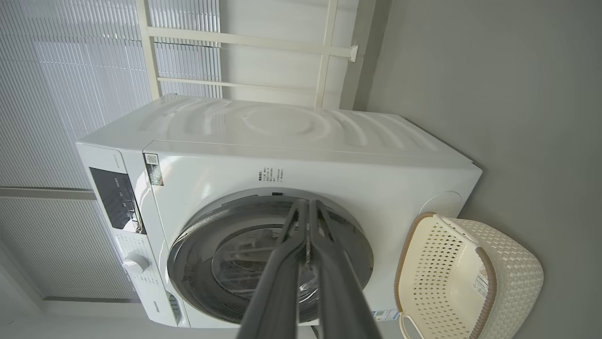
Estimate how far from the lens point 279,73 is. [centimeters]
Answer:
133.8 centimeters.
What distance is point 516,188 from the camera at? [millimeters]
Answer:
446 millimeters.
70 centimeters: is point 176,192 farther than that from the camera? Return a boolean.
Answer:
False
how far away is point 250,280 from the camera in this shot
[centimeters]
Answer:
65.1 centimeters.
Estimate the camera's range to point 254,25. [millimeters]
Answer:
1205 millimeters.
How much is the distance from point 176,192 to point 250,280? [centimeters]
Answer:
33.7 centimeters.
